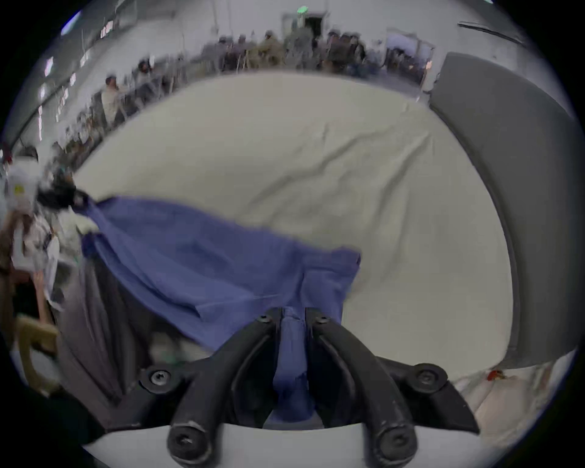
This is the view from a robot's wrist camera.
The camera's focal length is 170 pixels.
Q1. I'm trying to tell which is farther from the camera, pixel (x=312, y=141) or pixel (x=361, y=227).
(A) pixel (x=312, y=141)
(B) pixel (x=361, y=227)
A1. (A) pixel (x=312, y=141)

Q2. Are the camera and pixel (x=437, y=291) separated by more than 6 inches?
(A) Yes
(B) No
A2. (A) Yes

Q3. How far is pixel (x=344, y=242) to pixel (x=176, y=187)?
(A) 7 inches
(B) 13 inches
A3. (B) 13 inches

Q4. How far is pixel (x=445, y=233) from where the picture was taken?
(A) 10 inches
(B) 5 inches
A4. (A) 10 inches

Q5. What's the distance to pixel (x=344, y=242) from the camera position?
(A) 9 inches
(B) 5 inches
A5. (A) 9 inches

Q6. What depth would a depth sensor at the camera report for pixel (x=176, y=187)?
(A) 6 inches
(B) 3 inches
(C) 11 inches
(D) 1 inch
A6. (C) 11 inches

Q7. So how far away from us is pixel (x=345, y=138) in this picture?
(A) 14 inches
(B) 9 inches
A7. (A) 14 inches

